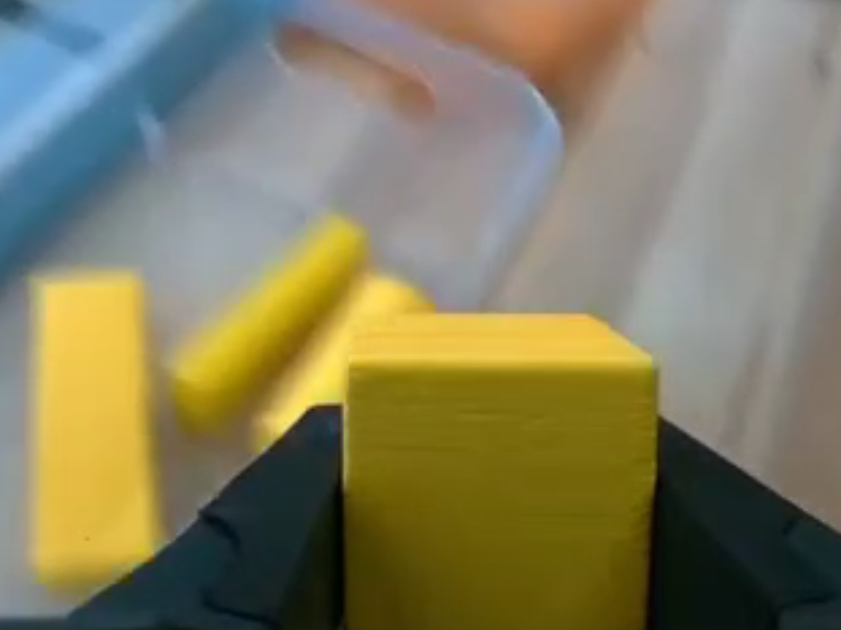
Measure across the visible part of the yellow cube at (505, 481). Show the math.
True span ≈ 3.0 cm
Endpoints: (344, 481), (653, 481)
Apparent span = 653 - 344 = 309 px
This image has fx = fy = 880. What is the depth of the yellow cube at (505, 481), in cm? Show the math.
Distance from the camera = focal length · true span / apparent span = 880 · 3.0 / 309 = 8.5 cm
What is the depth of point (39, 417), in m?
0.229
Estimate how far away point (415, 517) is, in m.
0.084
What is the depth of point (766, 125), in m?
0.382
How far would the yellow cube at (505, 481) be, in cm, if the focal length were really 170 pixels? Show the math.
Distance from the camera = focal length · true span / apparent span = 170 · 3.0 / 309 = 1.7 cm
